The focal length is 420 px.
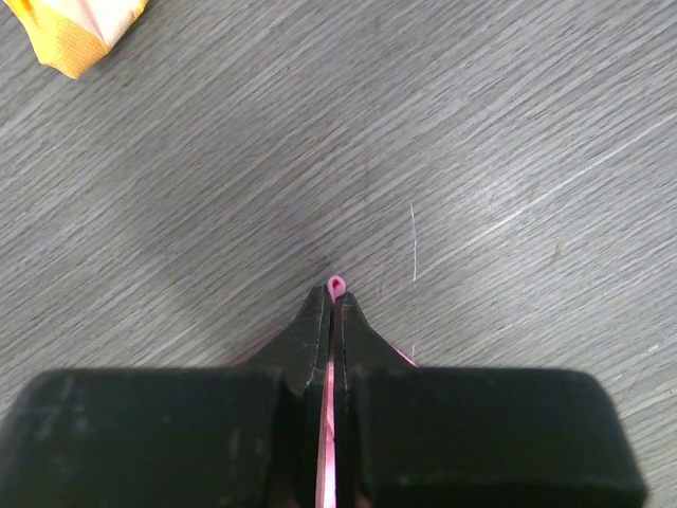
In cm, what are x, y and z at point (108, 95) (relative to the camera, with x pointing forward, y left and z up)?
(14.4, 8.1, 5.5)

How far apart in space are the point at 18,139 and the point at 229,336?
0.342ft

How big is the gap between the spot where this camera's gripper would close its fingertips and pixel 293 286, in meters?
0.016

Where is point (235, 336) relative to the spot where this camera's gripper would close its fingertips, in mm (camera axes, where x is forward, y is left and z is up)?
(9, 37, -14)

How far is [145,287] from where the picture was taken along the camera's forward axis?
157mm

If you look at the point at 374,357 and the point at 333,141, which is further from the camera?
the point at 333,141

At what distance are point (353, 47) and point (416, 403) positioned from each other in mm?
131

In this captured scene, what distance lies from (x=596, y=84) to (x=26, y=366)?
0.775 ft

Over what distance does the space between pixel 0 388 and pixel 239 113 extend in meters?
0.149

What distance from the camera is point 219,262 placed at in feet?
0.503

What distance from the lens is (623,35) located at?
5.20 inches

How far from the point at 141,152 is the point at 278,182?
0.050 m

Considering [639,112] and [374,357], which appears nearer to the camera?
[374,357]

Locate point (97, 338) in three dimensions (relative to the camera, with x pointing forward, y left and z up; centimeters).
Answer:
(16.2, 9.5, -3.3)

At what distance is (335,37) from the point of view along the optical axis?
136mm

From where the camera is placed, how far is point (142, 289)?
157mm

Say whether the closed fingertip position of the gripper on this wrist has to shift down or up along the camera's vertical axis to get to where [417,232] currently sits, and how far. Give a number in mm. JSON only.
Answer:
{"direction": "up", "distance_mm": 25}

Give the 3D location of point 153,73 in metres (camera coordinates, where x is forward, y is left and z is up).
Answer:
(0.141, 0.064, 0.062)

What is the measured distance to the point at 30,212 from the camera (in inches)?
6.03

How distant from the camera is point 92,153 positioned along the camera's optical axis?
148 mm

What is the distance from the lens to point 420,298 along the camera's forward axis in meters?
0.152

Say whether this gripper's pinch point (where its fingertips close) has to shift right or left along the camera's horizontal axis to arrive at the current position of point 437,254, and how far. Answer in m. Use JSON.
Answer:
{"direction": "right", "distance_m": 0.038}

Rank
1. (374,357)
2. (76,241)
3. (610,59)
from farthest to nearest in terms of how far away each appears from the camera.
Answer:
(76,241)
(610,59)
(374,357)

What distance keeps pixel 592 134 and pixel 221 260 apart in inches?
5.38

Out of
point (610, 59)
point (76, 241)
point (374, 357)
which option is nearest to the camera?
point (374, 357)

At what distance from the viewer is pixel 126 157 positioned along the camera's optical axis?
14.7 cm

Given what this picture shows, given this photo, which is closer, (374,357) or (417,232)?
(374,357)
